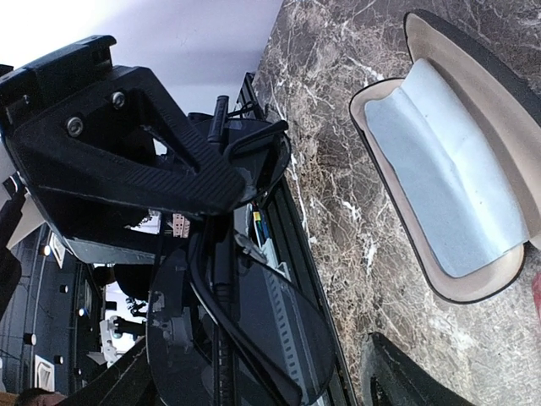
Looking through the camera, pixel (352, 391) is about 23 cm away.
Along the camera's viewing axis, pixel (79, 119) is 8 cm out.
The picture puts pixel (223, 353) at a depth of 7 cm.
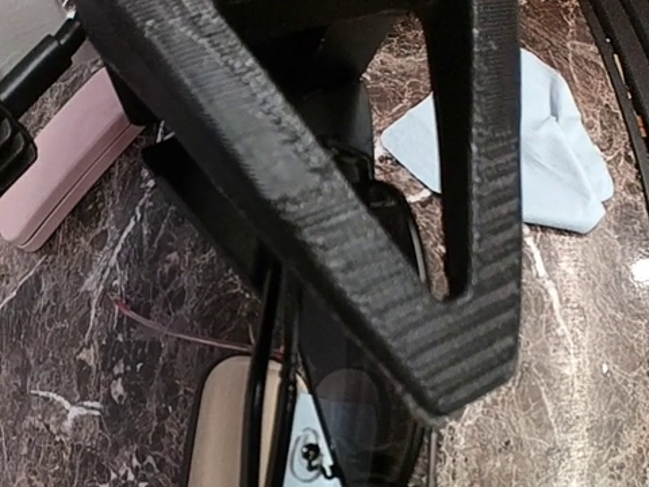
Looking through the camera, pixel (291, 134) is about 5 cm away.
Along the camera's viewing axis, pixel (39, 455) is 26 cm out.
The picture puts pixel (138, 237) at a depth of 30 cm.
